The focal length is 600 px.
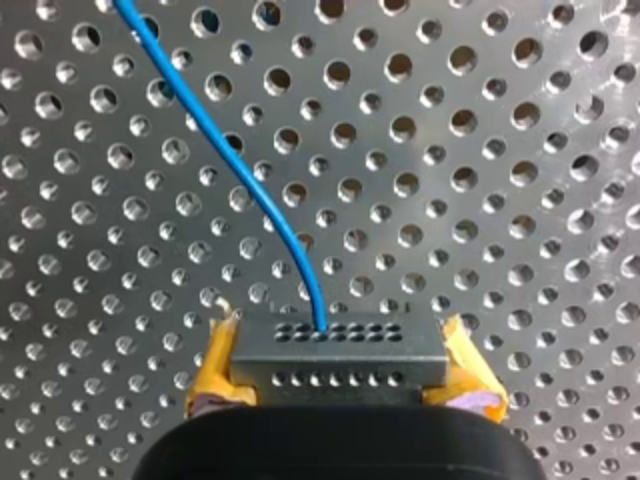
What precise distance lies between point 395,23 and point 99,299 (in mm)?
155

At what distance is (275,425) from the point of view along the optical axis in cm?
8.6

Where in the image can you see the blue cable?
[233,167]

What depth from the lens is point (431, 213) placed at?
0.721 ft

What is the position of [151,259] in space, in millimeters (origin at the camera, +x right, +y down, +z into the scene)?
(-66, 8, 237)

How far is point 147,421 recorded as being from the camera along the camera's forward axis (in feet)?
0.896

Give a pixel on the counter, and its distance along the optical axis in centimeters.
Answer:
(553, 201), 21.5 centimeters

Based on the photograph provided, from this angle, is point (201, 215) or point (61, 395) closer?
point (201, 215)

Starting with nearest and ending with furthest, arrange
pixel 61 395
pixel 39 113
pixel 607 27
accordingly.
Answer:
pixel 607 27 → pixel 39 113 → pixel 61 395

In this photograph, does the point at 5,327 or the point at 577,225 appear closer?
the point at 577,225

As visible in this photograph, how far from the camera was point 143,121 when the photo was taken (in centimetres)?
21.5

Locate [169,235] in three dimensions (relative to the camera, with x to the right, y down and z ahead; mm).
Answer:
(-58, -2, 231)

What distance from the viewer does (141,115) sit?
21.0 centimetres

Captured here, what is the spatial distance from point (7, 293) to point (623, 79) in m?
0.242

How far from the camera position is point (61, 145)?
0.217 meters

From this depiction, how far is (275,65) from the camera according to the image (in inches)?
7.86

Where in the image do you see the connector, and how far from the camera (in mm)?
(339,347), 124 mm

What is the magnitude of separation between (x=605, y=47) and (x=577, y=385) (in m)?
0.134

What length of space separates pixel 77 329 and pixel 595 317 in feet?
0.684

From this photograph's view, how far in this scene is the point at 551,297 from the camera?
0.232 m
